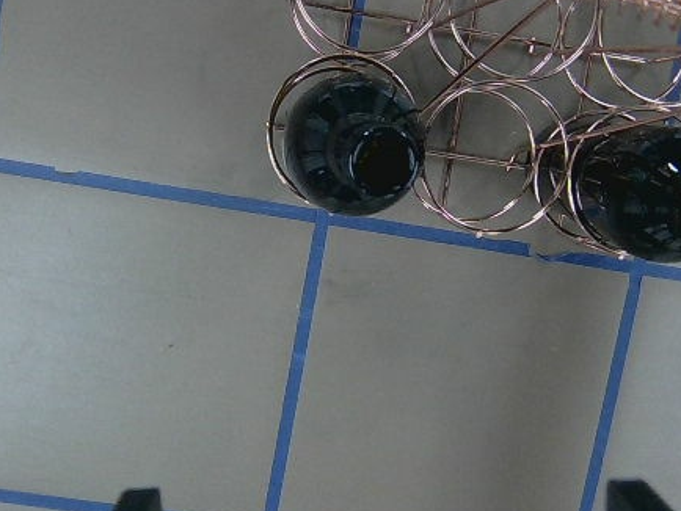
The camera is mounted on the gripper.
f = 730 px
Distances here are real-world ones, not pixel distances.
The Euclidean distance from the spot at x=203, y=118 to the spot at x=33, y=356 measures 8 inches.
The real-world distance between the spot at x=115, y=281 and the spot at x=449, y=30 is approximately 12 inches.
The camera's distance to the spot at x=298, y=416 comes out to 21 inches.
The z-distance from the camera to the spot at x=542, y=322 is 21 inches.
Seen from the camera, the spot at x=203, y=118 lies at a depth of 20 inches.
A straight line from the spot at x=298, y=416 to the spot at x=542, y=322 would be 8 inches long.
